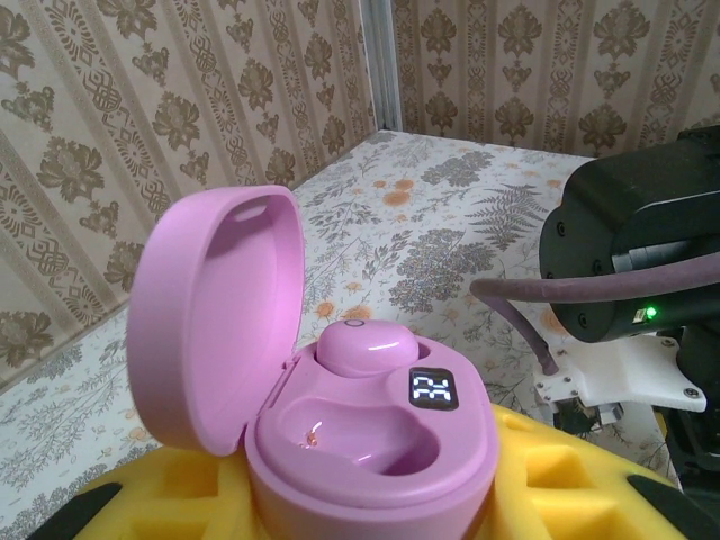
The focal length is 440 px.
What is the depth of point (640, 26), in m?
0.576
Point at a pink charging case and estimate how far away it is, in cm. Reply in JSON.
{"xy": [366, 430], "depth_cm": 7.2}
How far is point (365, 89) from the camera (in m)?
0.842
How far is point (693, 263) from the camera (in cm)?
12.8
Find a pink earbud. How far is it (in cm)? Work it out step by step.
Pixel: (356, 349)
Edges: (317, 348), (417, 348)
Apparent span = 417 - 317 = 100 px
Actual span ≈ 2.0 cm
Depth = focal length · actual span / apparent span = 440 · 2.0 / 100 = 8.8 cm
